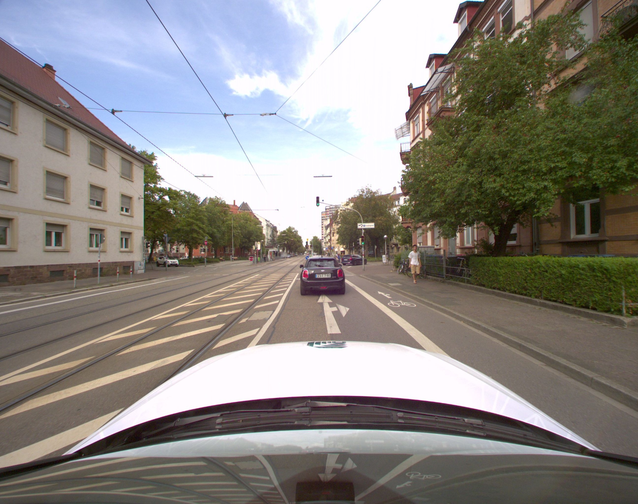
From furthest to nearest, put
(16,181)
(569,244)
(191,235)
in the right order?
(191,235) > (16,181) > (569,244)

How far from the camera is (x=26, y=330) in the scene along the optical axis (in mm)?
5301

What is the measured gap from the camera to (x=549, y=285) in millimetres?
5734

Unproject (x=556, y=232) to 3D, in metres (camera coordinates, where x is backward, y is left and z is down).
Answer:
(-10.51, -10.25, -0.77)

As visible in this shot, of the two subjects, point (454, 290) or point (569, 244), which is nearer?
point (454, 290)

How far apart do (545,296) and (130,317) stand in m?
10.5

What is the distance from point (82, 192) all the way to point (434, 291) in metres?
22.2

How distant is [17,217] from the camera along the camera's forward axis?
40.8ft

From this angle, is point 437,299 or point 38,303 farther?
point 38,303

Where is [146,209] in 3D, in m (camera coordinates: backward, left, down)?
(-26.82, 19.88, -4.58)

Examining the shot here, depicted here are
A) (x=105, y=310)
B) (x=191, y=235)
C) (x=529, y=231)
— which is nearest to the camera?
(x=105, y=310)

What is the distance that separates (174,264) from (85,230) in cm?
2017

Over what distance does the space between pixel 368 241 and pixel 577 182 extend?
1436 inches

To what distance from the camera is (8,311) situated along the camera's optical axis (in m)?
7.07

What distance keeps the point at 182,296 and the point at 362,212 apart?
115ft

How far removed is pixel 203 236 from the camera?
137 ft

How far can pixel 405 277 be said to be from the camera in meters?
13.6

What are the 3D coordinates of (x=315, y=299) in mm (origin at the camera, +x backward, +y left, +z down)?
(-8090, 262, 1635)

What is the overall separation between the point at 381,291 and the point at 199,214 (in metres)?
41.1

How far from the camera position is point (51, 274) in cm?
1408

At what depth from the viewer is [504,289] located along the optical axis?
7178 millimetres

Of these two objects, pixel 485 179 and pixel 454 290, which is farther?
pixel 454 290

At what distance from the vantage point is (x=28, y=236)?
13.0 m
